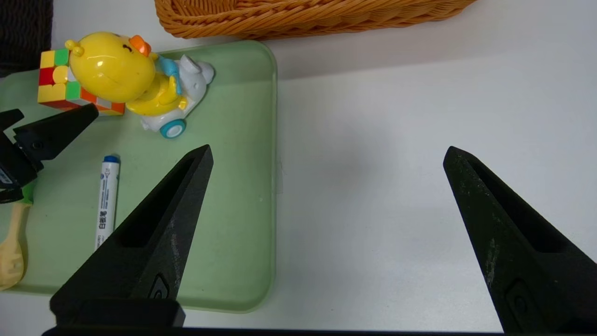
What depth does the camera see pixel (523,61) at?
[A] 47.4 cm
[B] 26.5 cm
B
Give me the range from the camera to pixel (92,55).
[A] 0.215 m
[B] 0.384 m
A
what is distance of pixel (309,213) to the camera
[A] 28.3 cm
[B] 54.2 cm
A
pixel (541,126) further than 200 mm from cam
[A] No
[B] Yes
B
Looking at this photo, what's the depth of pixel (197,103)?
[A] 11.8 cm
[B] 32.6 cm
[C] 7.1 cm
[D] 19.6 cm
B
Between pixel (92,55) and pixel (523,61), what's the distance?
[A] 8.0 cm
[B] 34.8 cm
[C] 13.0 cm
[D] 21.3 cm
B
